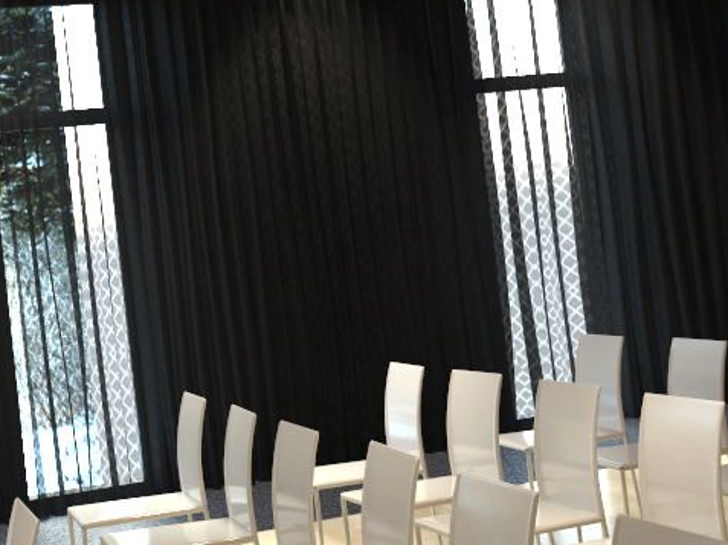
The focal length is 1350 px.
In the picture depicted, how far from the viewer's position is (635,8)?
30.7ft

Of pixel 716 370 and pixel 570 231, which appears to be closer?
pixel 716 370

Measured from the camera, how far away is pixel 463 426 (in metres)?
5.33

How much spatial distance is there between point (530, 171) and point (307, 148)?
153cm

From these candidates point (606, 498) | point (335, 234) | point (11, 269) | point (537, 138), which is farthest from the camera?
point (537, 138)

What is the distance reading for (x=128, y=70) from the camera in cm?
799

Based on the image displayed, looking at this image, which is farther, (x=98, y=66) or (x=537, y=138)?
(x=537, y=138)

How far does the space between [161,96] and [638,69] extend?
10.8 feet

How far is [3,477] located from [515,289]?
11.3ft

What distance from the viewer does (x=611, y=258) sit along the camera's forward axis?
9206 mm

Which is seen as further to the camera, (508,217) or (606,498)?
(508,217)

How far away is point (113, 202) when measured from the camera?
7842 millimetres

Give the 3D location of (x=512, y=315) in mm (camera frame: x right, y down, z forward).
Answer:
(958, 273, 8953)

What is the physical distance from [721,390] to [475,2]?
4.14m

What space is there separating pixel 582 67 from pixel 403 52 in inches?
50.0

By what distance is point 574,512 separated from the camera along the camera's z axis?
4.56 metres

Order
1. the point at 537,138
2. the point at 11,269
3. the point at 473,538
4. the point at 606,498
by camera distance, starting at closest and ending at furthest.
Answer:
the point at 473,538
the point at 606,498
the point at 11,269
the point at 537,138

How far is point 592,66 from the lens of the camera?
9.11m

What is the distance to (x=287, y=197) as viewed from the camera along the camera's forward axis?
826cm

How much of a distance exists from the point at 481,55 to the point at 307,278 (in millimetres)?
1911

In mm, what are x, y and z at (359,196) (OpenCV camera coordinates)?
(-30, -479, 8486)

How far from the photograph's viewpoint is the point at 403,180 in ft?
28.3

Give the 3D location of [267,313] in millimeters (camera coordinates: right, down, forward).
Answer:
(-583, 248, 8187)
